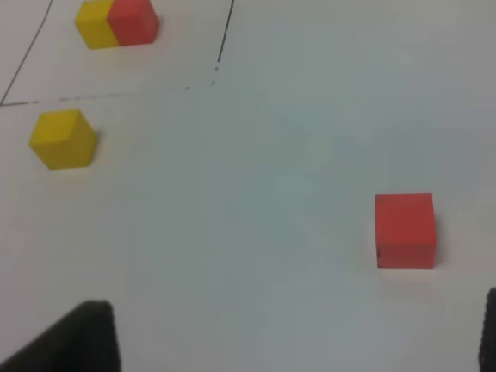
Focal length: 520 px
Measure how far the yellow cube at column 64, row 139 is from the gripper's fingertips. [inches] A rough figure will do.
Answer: 15 inches.
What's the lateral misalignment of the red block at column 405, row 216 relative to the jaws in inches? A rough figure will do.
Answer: Right by 4 inches.
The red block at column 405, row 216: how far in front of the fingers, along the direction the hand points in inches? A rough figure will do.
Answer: 9 inches.
